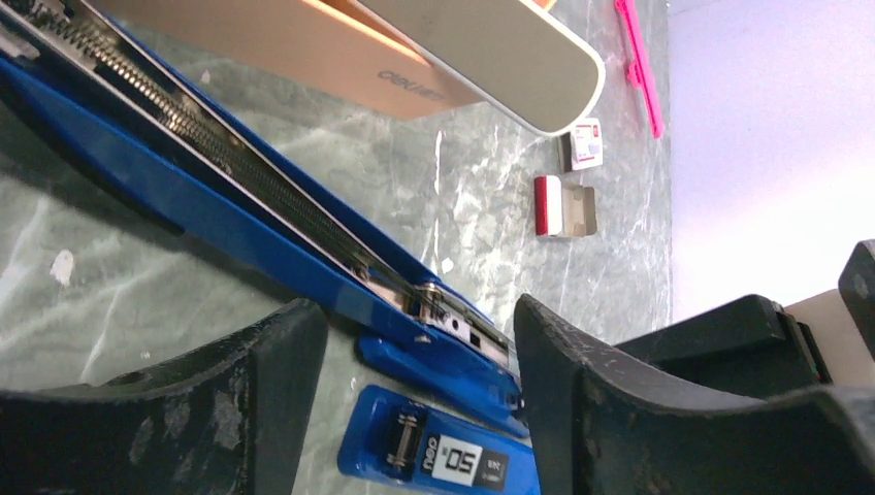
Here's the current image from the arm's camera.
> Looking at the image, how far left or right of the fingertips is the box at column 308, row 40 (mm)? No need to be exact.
29 mm to the left, roughly.
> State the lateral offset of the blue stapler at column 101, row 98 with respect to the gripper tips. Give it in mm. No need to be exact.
57 mm to the left to line up with the blue stapler at column 101, row 98.
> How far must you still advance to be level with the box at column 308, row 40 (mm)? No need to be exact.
Roughly 39 mm.
